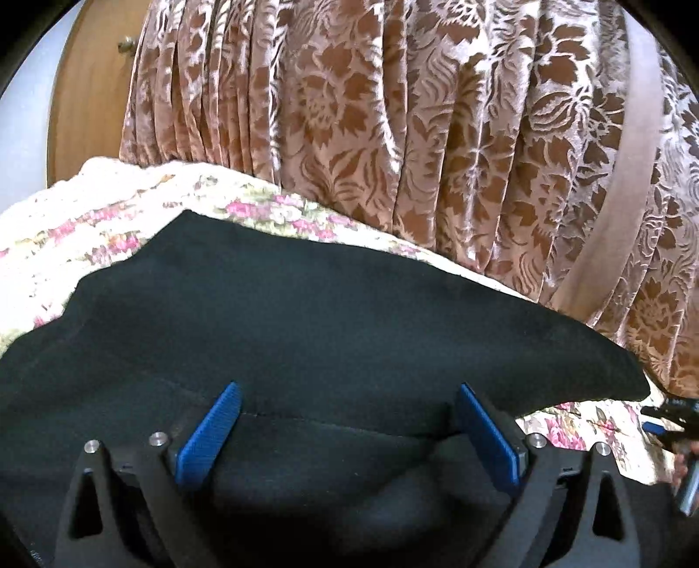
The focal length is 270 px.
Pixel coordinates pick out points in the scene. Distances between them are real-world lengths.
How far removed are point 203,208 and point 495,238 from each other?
18.35 inches

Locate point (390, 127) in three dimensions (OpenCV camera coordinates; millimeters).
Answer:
(66, -269, 341)

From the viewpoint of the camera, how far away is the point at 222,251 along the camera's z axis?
0.212m

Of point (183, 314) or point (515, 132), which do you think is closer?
point (183, 314)

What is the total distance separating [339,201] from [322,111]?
164 millimetres

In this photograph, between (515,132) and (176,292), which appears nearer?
(176,292)

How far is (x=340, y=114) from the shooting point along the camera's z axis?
0.337m

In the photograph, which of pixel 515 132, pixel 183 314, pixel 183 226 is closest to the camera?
pixel 183 314

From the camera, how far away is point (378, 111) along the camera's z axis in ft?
1.022

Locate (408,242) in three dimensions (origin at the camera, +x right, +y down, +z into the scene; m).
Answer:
(0.100, -0.101, 0.424)

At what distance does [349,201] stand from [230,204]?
0.201 m

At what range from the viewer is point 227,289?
17.9cm

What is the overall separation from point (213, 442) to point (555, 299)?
0.550 meters

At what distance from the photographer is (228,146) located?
16.26 inches

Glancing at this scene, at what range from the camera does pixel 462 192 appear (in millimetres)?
371

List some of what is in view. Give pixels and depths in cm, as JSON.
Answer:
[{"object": "curtain", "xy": [437, 130], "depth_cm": 31.7}]

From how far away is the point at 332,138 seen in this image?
0.371 meters

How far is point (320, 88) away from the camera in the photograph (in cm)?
31.9
